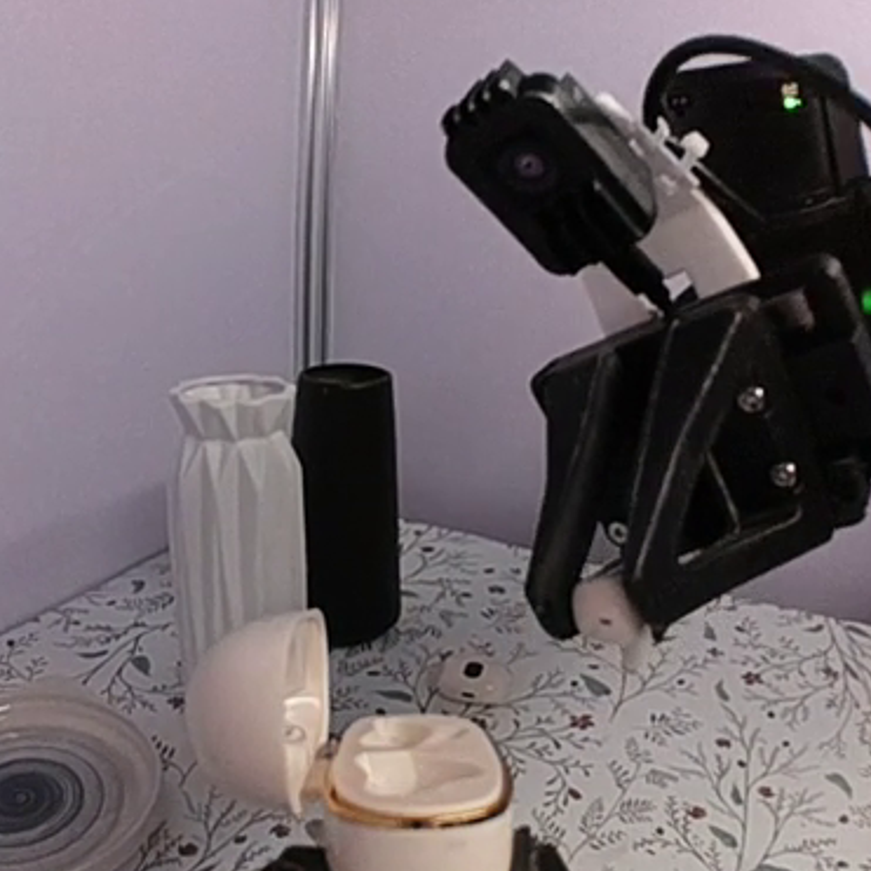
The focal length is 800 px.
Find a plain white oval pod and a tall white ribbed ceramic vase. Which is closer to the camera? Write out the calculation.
Plain white oval pod: at (414, 787), depth ≈ 8.4 cm
Tall white ribbed ceramic vase: at (238, 489), depth ≈ 42.6 cm
Compare the depths: 8.4 < 42.6
Closer to the camera: plain white oval pod
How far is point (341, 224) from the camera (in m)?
0.889
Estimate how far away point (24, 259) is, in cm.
57.2
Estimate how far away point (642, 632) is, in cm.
15.6
